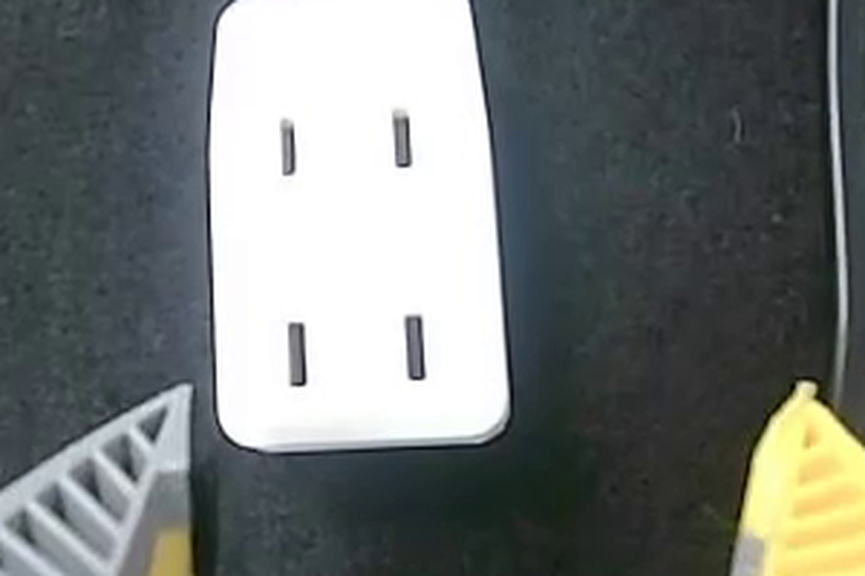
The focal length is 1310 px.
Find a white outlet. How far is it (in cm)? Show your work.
Pixel: (350, 168)
Edge pixels: (210, 199), (490, 186)
Apparent size = sqrt((490 - 210)^2 + (199 - 186)^2) = 280 px
True size ≈ 2.8 cm
Depth = focal length * true size / apparent size = 1310 * 2.8 / 280 = 13.1 cm
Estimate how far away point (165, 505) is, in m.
0.113
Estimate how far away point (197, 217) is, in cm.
15.3
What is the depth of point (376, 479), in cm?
14.6
